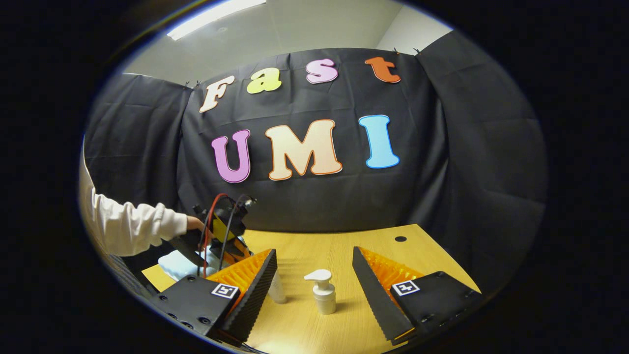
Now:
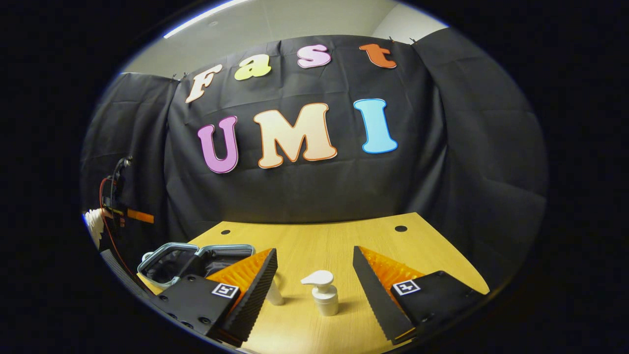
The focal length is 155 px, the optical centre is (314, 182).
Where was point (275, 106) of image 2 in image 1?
[286, 121]
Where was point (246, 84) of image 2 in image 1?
[258, 98]
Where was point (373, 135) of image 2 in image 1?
[376, 151]
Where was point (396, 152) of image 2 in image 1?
[398, 167]
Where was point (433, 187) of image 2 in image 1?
[434, 199]
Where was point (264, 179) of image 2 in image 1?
[274, 190]
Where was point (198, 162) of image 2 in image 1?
[211, 171]
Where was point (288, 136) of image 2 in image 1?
[297, 151]
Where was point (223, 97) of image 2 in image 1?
[236, 110]
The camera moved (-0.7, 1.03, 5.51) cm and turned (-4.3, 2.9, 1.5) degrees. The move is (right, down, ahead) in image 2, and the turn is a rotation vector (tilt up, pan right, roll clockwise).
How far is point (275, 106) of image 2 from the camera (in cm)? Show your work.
Match in image 1: (286, 121)
Lens distortion: too large to triangulate
Depth by eye ≈ 68.0 cm
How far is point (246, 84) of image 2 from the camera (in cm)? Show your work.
Match in image 1: (258, 98)
Lens distortion: too large to triangulate
Depth by eye ≈ 65.4 cm
